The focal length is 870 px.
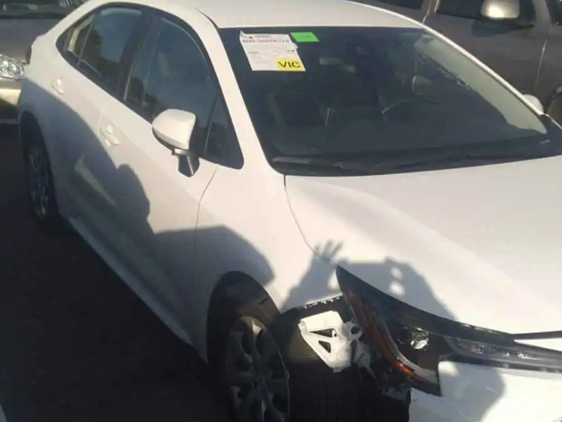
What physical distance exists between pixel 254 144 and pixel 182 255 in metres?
0.59

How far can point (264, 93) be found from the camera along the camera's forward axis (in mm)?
3588

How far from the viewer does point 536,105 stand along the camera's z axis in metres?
4.22

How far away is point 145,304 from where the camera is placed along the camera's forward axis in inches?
167

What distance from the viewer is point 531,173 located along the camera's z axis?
349cm

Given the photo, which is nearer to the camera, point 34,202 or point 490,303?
point 490,303

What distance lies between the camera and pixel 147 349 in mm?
4233

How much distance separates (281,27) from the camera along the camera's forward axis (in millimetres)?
3984

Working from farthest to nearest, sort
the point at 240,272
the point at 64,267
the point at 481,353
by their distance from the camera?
the point at 64,267, the point at 240,272, the point at 481,353

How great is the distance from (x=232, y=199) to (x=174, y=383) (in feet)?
3.50

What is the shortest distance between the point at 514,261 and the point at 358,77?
139 cm

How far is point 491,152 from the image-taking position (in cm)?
365

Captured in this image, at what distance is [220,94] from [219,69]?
0.13 m

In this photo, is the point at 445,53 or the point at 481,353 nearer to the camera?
the point at 481,353

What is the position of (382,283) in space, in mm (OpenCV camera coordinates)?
(319, 230, 2740)

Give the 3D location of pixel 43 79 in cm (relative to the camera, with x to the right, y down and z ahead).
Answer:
(-143, -79, 532)

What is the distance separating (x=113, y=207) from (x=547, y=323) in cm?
238

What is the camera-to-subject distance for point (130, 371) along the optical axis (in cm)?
402

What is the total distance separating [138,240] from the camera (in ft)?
13.3

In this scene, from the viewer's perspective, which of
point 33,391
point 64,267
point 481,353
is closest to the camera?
point 481,353

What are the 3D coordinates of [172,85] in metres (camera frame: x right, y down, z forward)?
(-0.49, -0.57, 3.97)

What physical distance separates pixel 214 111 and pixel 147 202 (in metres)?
0.57

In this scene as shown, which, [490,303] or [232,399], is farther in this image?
[232,399]
